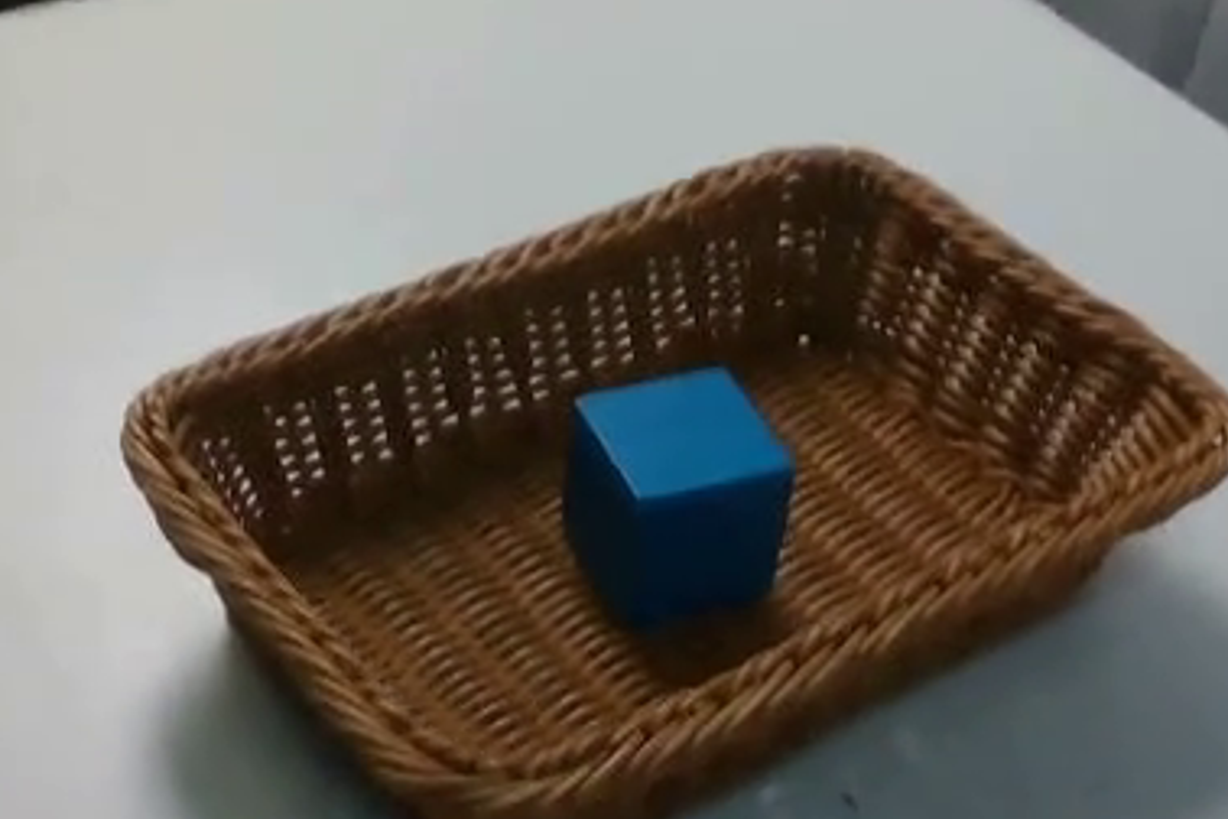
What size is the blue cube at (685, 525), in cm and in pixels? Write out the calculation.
Real size ≈ 7.1 cm
Edges: (654, 381), (705, 612)
Apparent size = √((705 - 654)² + (612 - 381)²) = 237 px
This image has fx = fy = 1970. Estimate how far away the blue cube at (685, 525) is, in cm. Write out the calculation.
Distance = focal length · real size / apparent size = 1970 · 7.1 / 237 = 59.0 cm
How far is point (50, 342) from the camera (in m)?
0.699
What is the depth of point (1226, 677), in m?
0.613
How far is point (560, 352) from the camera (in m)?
0.653
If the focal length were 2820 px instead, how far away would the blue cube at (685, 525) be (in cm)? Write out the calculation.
Distance = focal length · real size / apparent size = 2820 · 7.1 / 237 = 84.5 cm
